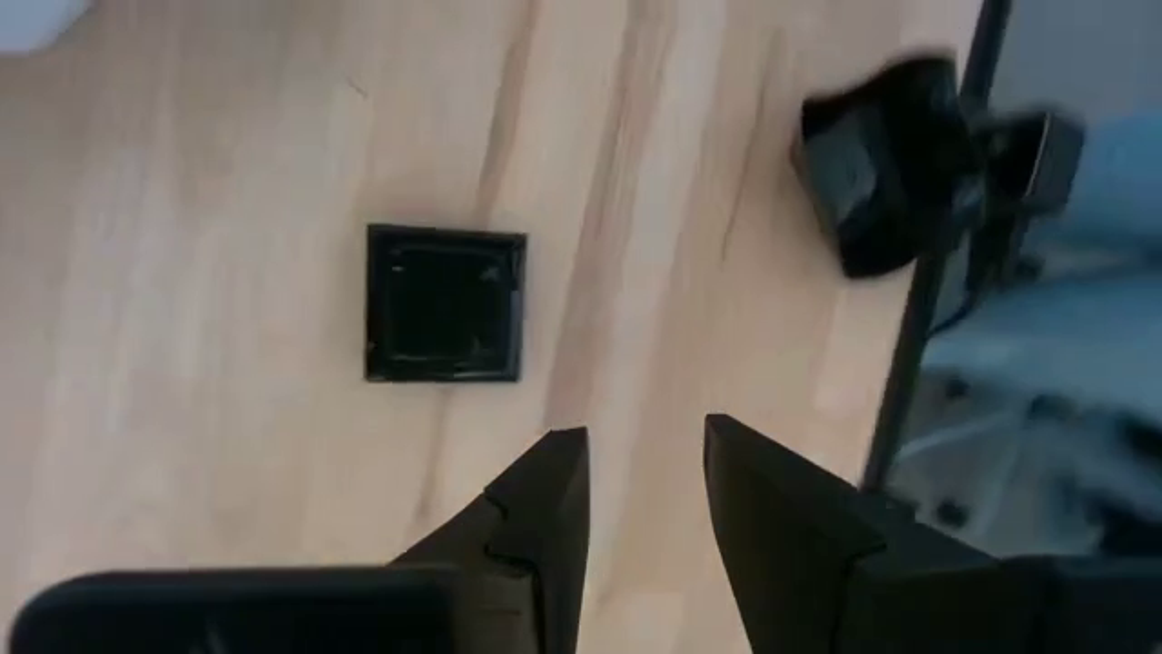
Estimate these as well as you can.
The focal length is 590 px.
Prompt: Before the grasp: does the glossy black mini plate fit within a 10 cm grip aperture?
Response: Yep.

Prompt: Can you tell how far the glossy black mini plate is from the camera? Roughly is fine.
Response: 24 cm.

